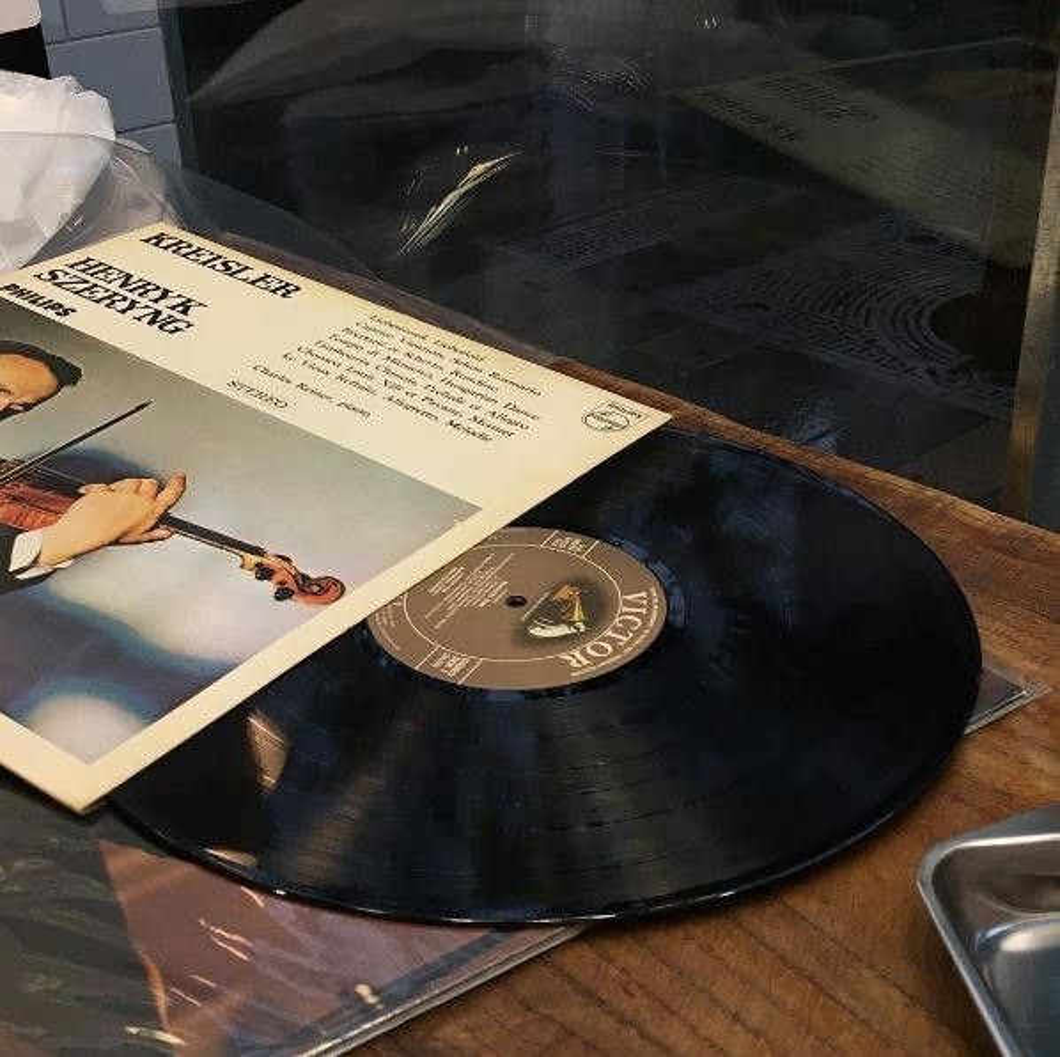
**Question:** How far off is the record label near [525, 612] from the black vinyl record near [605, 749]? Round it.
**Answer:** About 3 in.

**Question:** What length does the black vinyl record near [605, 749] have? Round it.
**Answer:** Looks like 10 in.

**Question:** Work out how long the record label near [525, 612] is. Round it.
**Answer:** Best guess, 4 in.

